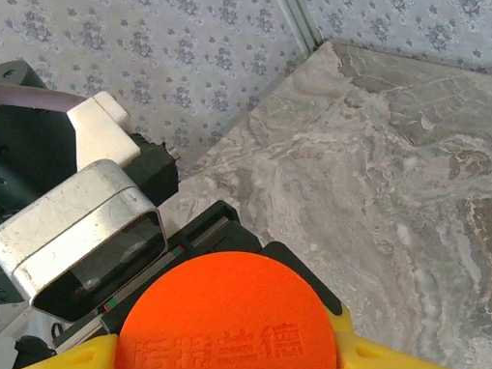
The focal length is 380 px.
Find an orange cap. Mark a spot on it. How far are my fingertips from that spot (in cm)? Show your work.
Where the fingertips would meet: at (225, 356), depth ≈ 9.3 cm
Orange cap: at (225, 357), depth ≈ 7.8 cm
Forward = object depth − fingertip depth = 7.8 − 9.3 = -1.5 cm
Right of the fingertips ≈ 0.0 cm
Down from the fingertips ≈ -0.6 cm
Total distance = √(forward² + right² + down²) = √((-1.5)² + 0.0² + (-0.6)²) = 1.6 cm
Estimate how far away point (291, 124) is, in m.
0.688
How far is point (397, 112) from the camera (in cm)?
56.6
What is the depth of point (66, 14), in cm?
61.9
